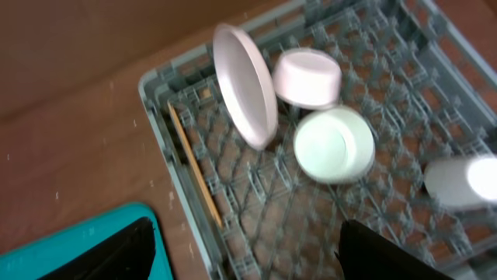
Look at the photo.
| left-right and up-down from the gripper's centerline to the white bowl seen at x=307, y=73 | right: 9 cm, then up: 0 cm |
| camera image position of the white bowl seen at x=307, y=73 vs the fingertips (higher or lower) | higher |
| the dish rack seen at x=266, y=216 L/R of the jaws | right |
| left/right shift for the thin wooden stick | left: 11 cm |
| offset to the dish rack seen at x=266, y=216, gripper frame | right: 3 cm, then down: 24 cm, then forward: 28 cm |
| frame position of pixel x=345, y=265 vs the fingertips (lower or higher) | lower |
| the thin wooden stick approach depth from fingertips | 35 cm |
